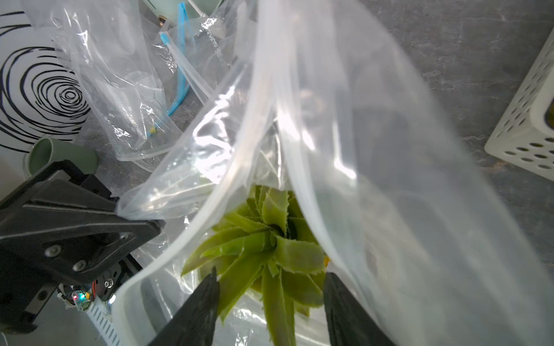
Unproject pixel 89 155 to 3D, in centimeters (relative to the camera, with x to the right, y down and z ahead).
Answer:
(-41.7, -3.6, 44.2)

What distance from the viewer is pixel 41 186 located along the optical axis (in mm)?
131

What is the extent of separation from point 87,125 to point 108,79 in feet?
0.80

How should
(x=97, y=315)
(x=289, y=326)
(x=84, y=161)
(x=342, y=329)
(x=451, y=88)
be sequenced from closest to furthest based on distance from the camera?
1. (x=342, y=329)
2. (x=289, y=326)
3. (x=451, y=88)
4. (x=97, y=315)
5. (x=84, y=161)

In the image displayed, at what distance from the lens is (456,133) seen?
254mm

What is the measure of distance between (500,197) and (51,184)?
43.5 cm

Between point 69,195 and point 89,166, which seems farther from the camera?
point 89,166

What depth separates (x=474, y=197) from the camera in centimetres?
23.5

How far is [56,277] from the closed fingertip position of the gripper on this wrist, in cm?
16.2

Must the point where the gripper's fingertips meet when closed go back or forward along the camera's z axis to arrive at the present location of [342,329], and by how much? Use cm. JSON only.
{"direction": "back", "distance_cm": 2.1}

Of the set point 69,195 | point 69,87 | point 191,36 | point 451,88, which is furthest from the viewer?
point 69,87

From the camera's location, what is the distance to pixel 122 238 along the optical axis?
14.6 centimetres

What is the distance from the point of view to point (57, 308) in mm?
403

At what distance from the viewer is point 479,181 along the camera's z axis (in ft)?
0.78

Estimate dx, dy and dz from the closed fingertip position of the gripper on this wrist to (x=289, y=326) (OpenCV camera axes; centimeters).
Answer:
(1.0, 3.1, 1.4)

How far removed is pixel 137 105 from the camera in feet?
1.18

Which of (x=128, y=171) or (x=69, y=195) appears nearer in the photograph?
(x=69, y=195)

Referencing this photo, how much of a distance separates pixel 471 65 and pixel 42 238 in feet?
1.53

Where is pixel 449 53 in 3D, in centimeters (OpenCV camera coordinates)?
(25.2, -15.7, 27.3)

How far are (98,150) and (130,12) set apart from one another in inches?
11.64

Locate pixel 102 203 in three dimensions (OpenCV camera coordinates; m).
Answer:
(-0.115, 0.020, 0.131)

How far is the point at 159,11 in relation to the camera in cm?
35.7

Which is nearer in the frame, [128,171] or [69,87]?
[128,171]

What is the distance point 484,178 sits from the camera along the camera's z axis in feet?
0.78

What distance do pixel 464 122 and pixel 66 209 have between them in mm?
415

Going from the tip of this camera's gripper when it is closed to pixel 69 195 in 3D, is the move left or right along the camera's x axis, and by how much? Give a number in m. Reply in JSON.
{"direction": "left", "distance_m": 0.137}

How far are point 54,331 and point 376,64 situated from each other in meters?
0.77
